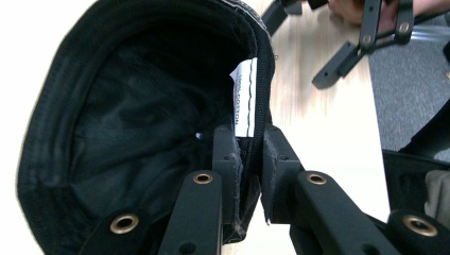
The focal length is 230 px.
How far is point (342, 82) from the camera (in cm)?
24.5
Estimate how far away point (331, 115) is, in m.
0.23
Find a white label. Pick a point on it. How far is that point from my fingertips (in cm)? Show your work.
Where the fingertips would meet: at (244, 142), depth ~ 11.4 cm
White label: at (242, 75), depth ~ 9.5 cm
Ahead = object depth - fingertip depth = 9.5 - 11.4 = -1.9 cm
Right of the fingertips ~ -0.2 cm
Down from the fingertips ~ -2.9 cm
Distance = sqrt(ahead**2 + right**2 + down**2) = sqrt((-1.9)**2 + (-0.2)**2 + (-2.9)**2) = 3.5 cm
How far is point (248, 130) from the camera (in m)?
0.09
